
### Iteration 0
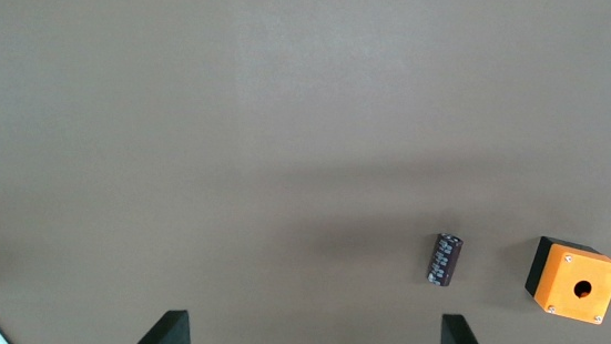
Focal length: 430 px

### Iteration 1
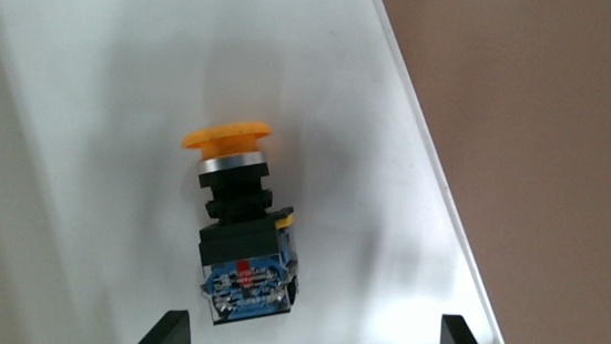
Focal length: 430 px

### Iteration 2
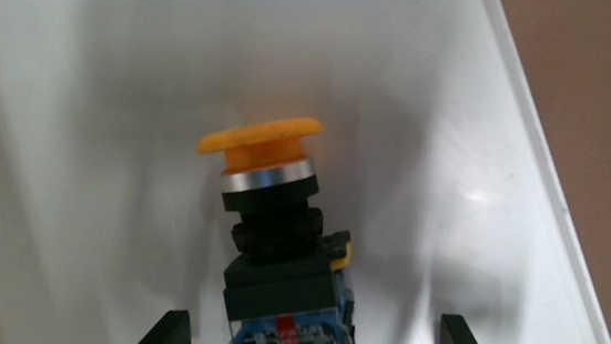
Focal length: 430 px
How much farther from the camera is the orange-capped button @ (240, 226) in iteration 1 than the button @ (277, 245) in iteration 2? 4.9 centimetres.
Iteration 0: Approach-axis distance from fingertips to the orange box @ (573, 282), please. 32.5 centimetres.
